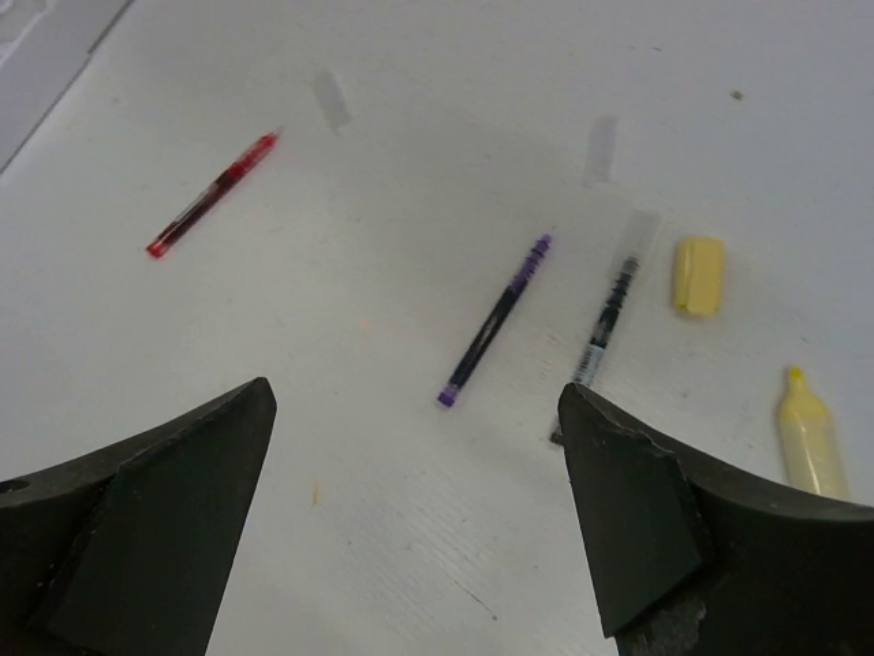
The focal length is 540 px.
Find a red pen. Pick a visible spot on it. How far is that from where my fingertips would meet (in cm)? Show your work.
Where the fingertips would meet: at (414, 395), depth ≈ 14.9 cm
Red pen: at (262, 146), depth ≈ 35.8 cm
Ahead = object depth − fingertip depth = 35.8 − 14.9 = 20.9 cm
Right of the fingertips ≈ -11.1 cm
Down from the fingertips ≈ -14.4 cm
Straight-line distance = √(ahead² + right² + down²) = √(20.9² + (-11.1)² + (-14.4)²) = 27.7 cm
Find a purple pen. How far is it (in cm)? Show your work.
Pixel: (516, 286)
Edge pixels: (442, 405), (548, 235)
Span in pixels = √((548 − 442)² + (405 − 235)²) = 200 px
Real span ≈ 11.6 cm
Depth = focal length × real span / span in pixels = 540 × 11.6 / 200 = 31.3 cm
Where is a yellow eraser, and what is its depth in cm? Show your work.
Pixel: (697, 267)
Edge pixels: (697, 315), (700, 237)
Span in pixels = √((700 − 697)² + (315 − 237)²) = 78 px
Real span ≈ 4.3 cm
Depth = focal length × real span / span in pixels = 540 × 4.3 / 78 = 29.8 cm
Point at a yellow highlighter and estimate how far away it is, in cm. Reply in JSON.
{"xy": [811, 454], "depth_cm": 26.4}
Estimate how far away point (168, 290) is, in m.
0.357
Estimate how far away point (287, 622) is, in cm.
30.6
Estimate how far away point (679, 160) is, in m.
0.312
